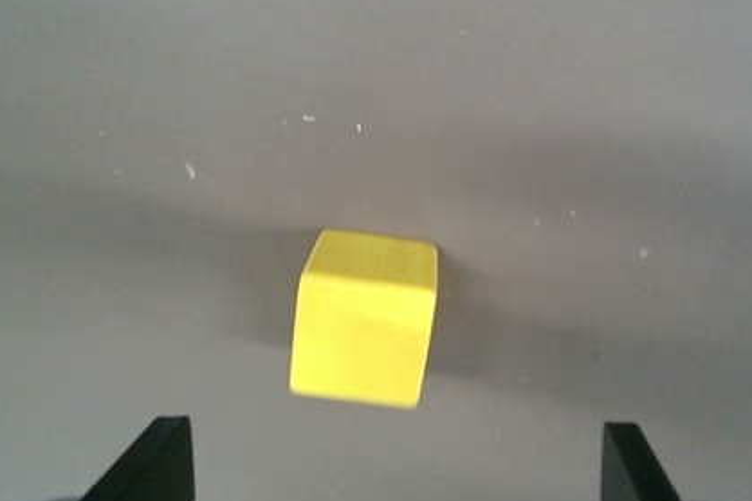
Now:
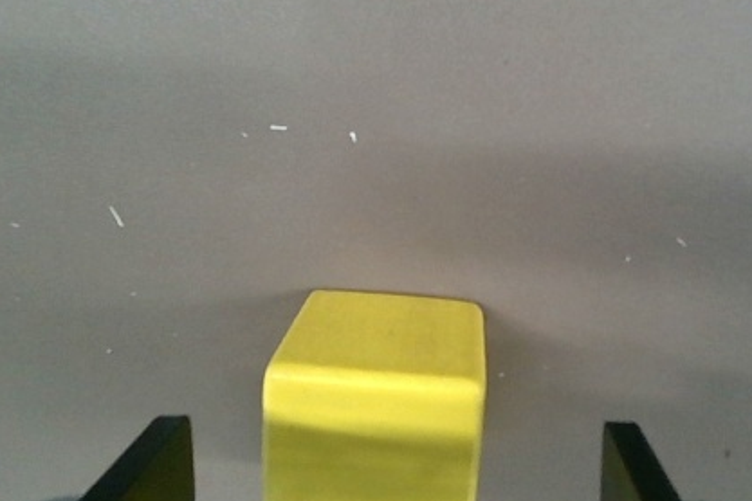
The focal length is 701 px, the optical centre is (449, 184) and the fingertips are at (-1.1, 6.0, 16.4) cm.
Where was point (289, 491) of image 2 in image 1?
[308, 352]
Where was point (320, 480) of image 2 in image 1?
[329, 346]
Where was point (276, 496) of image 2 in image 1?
[300, 355]
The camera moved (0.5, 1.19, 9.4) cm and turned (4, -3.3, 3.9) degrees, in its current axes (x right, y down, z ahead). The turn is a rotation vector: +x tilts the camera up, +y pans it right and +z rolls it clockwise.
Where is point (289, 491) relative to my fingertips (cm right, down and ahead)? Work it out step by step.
Same point in image 1: (308, 352)
Lens distortion: small
With the camera's turn undone = (308, 352) rotated by (-4, 3.3, -3.9) degrees = (361, 411)
Shift in y = 411 - 491 = -80 px
Pixels from centre = 411 - 184 = 227 px
Depth = (focal length × move down - pixels from centre × move ahead) / shift = (701 × 1.19 - 227 × 9.4) / (-80) = (834.19 - 2133.8) / (-80) = -1299.61 / (-80) = 16.2 cm
Right of the camera = (x - centre x) × depth / focal length = (289 - 449) × 16.2 / 701 = -3.7 cm
Down from the camera = (y - centre y) × depth / focal length = (491 - 184) × 16.2 / 701 = 7.1 cm
Offset = (right, down, depth) - fingertips = (-3.7, 7.1, 16.2) - (-1.1, 6.0, 16.4) = (-2.6, 1.1, -0.2) cm
Between the fingers? maybe
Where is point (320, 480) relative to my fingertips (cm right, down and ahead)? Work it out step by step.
Same point in image 1: (329, 346)
Lens distortion: small
With the camera's turn undone = (329, 346) rotated by (-4, 3.3, -3.9) degrees = (381, 404)
Shift in y = 404 - 480 = -76 px
Pixels from centre = 404 - 184 = 220 px
Depth = (focal length × move down - pixels from centre × move ahead) / shift = (701 × 1.19 - 220 × 9.4) / (-76) = (834.19 - 2068) / (-76) = -1233.81 / (-76) = 16.2 cm
Right of the camera = (x - centre x) × depth / focal length = (320 - 449) × 16.2 / 701 = -3.0 cm
Down from the camera = (y - centre y) × depth / focal length = (480 - 184) × 16.2 / 701 = 6.8 cm
Offset = (right, down, depth) - fingertips = (-3.0, 6.8, 16.2) - (-1.1, 6.0, 16.4) = (-1.9, 0.8, -0.2) cm
Between the fingers? yes
